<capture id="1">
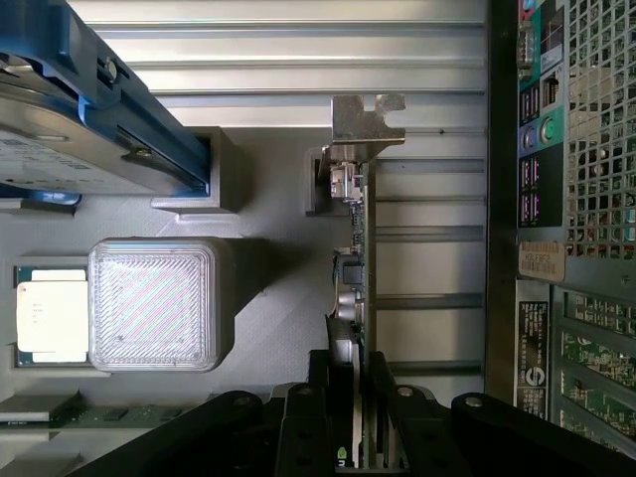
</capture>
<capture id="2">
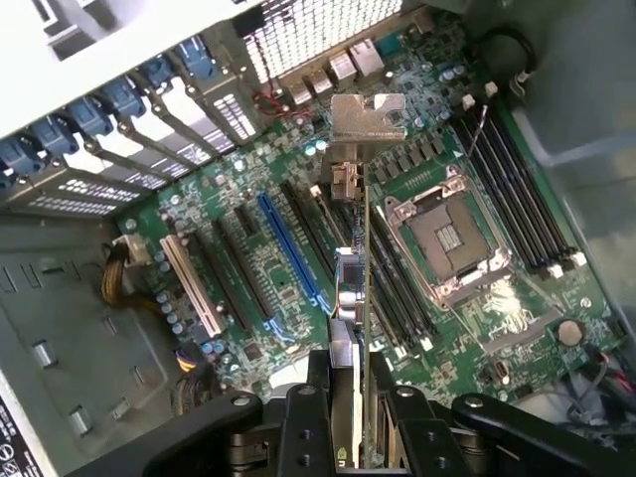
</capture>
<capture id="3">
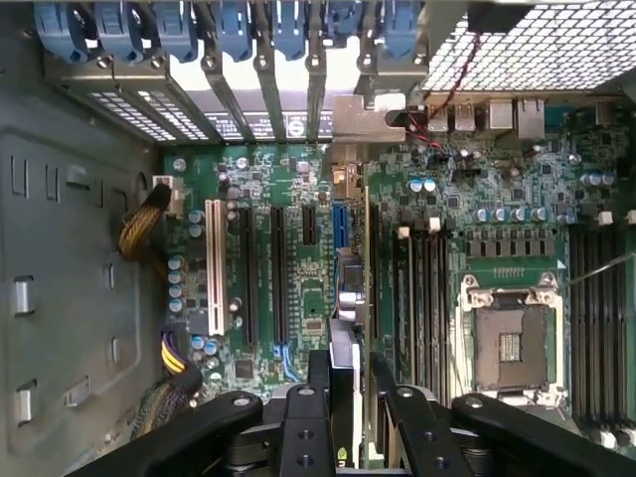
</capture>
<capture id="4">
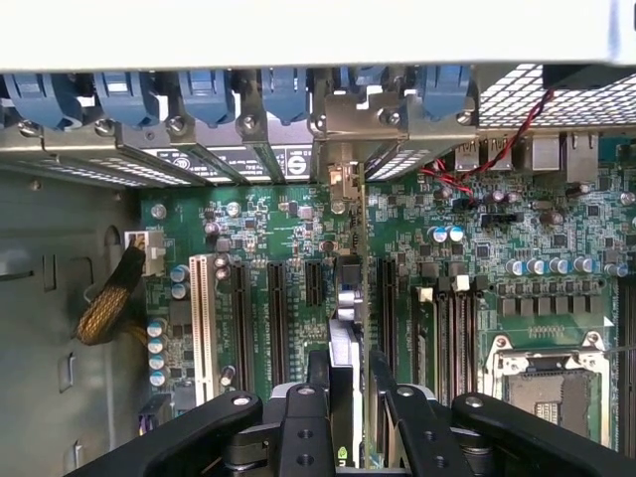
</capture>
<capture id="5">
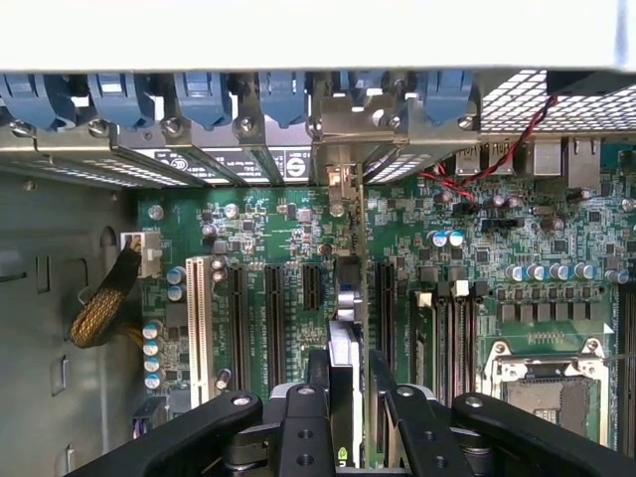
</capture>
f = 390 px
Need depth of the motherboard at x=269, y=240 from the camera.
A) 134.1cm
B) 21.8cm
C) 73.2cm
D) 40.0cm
B) 21.8cm
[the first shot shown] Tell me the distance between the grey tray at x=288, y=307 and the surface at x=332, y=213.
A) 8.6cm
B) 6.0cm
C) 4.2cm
B) 6.0cm
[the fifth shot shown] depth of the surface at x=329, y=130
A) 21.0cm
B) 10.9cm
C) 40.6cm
B) 10.9cm
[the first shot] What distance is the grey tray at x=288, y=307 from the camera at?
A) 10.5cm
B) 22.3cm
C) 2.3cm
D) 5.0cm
B) 22.3cm
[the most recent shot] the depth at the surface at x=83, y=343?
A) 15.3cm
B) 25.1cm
A) 15.3cm
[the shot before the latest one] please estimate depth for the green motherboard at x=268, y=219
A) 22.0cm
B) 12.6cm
A) 22.0cm
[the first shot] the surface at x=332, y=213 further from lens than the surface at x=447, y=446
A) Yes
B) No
A) Yes
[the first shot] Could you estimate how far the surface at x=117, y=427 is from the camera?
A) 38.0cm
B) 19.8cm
B) 19.8cm
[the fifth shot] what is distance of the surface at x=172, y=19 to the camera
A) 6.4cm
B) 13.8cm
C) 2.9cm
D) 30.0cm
A) 6.4cm
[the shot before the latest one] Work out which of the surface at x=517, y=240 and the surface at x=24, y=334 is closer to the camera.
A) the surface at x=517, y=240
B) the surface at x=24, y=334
B) the surface at x=24, y=334
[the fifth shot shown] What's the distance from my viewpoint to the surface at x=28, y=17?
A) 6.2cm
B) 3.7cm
A) 6.2cm
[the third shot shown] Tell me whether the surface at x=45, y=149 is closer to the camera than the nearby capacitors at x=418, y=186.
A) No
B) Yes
B) Yes
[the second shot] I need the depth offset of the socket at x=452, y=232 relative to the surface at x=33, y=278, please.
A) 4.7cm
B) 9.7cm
B) 9.7cm
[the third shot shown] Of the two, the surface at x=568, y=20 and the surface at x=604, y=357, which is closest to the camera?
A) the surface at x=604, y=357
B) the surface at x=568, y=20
B) the surface at x=568, y=20
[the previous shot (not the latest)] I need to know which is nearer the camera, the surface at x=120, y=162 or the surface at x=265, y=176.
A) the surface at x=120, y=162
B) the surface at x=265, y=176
A) the surface at x=120, y=162
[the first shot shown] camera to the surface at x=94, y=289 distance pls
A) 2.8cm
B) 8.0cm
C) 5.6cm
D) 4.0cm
B) 8.0cm
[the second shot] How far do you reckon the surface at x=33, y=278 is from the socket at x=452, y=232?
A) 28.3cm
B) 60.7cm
A) 28.3cm
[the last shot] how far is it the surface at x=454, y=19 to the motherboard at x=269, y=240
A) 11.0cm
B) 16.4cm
B) 16.4cm
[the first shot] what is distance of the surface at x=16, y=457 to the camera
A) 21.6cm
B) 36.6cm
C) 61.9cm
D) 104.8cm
A) 21.6cm
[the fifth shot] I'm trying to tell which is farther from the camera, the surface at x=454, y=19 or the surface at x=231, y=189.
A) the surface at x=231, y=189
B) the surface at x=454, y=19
A) the surface at x=231, y=189
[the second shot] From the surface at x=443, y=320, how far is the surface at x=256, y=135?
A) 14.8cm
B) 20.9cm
B) 20.9cm
